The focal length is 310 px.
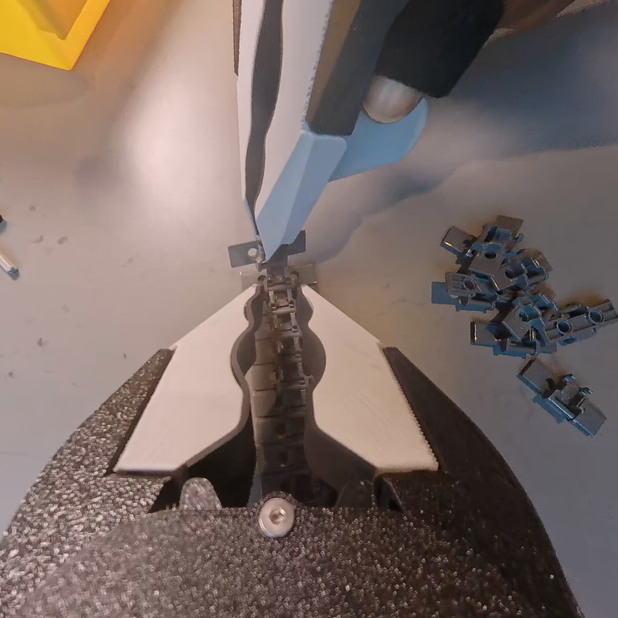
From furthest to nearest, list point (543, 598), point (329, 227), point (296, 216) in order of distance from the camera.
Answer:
point (329, 227) > point (296, 216) > point (543, 598)

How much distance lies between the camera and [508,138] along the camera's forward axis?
0.615ft

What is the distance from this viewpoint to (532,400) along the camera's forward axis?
0.152 meters

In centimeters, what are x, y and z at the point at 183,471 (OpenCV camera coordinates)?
(-2.6, 3.3, 6.0)

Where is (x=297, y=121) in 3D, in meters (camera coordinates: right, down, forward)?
(-0.004, -0.052, 0.089)

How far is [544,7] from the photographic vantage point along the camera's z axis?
110mm

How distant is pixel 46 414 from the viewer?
0.135 m

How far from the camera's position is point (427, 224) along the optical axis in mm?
172

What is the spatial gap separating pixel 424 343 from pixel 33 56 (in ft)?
0.900

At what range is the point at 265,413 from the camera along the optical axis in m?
0.142

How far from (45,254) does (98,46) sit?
13.7 cm

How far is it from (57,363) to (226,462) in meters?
0.129

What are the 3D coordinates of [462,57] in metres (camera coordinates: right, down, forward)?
(0.038, -0.063, 0.084)

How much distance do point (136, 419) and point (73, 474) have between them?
0.050 ft

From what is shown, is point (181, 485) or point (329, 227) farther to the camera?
point (329, 227)

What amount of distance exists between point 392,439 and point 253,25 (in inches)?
5.13

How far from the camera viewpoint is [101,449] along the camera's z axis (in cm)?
6.2

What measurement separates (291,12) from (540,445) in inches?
7.41

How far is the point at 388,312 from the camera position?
15.9 centimetres

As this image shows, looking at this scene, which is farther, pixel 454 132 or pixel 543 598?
pixel 454 132

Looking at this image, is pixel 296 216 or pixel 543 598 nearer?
pixel 543 598

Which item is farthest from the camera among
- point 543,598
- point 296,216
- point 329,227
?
point 329,227

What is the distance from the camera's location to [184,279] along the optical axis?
0.156 meters
